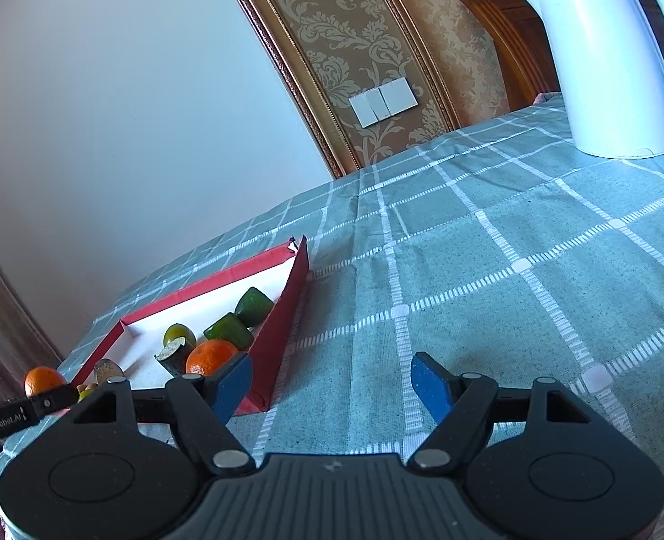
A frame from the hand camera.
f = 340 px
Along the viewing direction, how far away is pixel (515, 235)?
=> It's roughly 9.3 in from the lens.
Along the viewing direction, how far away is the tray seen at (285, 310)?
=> It's roughly 10.7 in from the lens.
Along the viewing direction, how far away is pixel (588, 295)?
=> It's roughly 6.1 in from the lens.
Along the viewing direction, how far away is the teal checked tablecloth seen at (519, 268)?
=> It's roughly 8.1 in from the lens.
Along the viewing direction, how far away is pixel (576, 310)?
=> It's roughly 6.0 in from the lens.
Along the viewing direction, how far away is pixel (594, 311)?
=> It's roughly 5.7 in from the lens.
